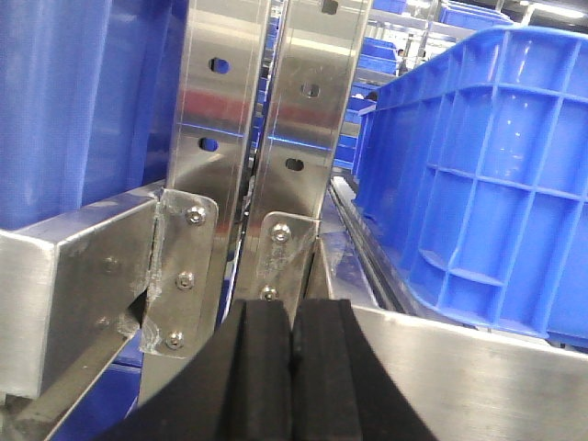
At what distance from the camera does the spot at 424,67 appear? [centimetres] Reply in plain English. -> 37.8 centimeters or so.
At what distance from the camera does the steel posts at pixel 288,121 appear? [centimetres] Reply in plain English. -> 29.2 centimeters or so.
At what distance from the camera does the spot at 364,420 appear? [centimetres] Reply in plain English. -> 7.3 centimeters or so.
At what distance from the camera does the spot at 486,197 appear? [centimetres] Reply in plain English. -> 25.7 centimeters or so.
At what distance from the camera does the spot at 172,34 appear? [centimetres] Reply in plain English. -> 32.5 centimeters or so.
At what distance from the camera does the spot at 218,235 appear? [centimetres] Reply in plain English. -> 31.1 centimeters or so.
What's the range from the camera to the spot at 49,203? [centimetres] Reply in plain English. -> Roughly 22.7 centimeters from the viewpoint.
